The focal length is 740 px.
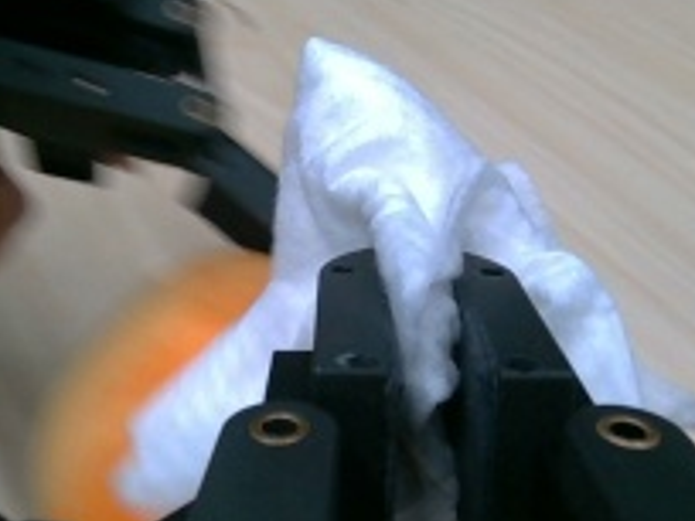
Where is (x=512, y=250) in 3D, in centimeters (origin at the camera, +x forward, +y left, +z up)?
(11.6, -2.6, 0.2)

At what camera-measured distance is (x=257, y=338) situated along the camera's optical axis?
0.12m

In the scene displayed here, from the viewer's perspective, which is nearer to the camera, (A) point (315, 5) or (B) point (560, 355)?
(B) point (560, 355)

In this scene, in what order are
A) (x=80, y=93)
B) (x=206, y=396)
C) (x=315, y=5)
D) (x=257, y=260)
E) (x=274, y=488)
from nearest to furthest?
(x=274, y=488), (x=206, y=396), (x=80, y=93), (x=257, y=260), (x=315, y=5)

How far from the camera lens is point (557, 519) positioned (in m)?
0.07

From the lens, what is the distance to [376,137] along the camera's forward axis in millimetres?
115

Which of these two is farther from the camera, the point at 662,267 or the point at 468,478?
the point at 662,267

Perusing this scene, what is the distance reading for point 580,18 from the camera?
0.40 m

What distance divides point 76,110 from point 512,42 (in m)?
0.29

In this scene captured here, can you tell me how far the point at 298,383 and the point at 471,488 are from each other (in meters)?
0.02

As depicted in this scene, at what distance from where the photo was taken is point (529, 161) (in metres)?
0.33

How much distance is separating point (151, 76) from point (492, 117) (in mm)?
228

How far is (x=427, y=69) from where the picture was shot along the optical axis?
370 mm

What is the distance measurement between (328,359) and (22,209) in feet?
0.47

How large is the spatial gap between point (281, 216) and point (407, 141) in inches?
1.08

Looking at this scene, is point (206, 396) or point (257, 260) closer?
point (206, 396)

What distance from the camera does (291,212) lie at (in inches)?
4.90

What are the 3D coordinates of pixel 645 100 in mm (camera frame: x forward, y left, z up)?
(354, -142, 76)

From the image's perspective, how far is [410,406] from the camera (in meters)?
0.09

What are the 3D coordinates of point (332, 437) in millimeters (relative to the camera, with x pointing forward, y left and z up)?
(64, 1, -15)

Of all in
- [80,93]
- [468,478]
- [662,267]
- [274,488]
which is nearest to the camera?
[274,488]

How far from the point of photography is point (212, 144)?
15.0 centimetres
